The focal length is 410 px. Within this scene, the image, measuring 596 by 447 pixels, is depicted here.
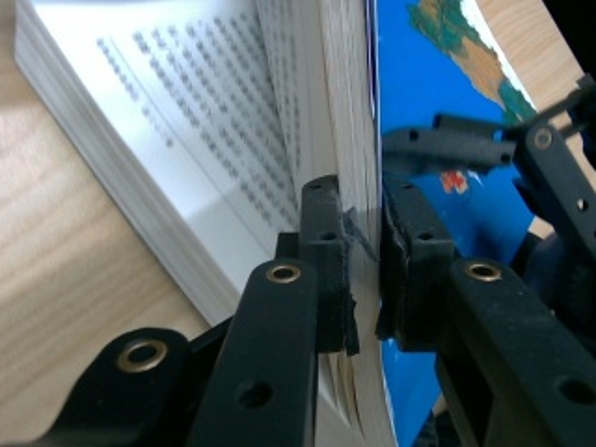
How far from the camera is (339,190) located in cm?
10.5

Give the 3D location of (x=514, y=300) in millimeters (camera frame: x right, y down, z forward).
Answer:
(37, 13, 66)

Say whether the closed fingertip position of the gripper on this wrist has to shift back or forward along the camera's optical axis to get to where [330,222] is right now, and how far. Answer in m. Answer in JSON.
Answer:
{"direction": "back", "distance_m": 0.018}

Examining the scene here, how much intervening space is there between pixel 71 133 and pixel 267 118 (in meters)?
0.068

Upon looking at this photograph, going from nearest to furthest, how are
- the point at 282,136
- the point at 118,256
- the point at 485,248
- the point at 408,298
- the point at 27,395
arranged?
1. the point at 408,298
2. the point at 27,395
3. the point at 118,256
4. the point at 282,136
5. the point at 485,248

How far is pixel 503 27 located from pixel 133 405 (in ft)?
1.322

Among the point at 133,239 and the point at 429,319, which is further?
the point at 133,239

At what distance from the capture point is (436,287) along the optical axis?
81mm

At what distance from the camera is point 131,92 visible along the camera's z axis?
0.131m

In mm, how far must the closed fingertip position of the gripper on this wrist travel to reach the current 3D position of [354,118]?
23

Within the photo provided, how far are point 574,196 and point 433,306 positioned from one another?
8.9 centimetres

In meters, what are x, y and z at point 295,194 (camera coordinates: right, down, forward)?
(-0.001, -0.011, 0.162)

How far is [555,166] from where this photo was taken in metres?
0.135

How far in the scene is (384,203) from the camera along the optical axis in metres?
0.100

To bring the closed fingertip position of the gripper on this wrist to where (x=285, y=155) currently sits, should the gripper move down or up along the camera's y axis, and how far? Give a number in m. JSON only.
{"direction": "up", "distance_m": 0.023}

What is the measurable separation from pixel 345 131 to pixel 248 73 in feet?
0.260

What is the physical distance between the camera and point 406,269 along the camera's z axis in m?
0.081

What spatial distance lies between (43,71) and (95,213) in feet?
0.148

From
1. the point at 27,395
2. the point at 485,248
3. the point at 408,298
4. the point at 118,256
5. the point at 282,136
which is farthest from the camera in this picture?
the point at 485,248

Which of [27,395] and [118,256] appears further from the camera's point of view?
[118,256]

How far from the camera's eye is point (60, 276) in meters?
0.128

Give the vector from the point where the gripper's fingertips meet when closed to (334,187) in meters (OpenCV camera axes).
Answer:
(-0.004, -0.005, 0.000)

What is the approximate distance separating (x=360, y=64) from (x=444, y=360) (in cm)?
6.8

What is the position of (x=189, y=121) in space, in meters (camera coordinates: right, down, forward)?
(-0.037, -0.035, 0.141)

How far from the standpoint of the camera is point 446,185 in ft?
0.596

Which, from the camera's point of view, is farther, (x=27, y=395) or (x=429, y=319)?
(x=27, y=395)

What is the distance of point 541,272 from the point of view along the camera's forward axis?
6.66 inches
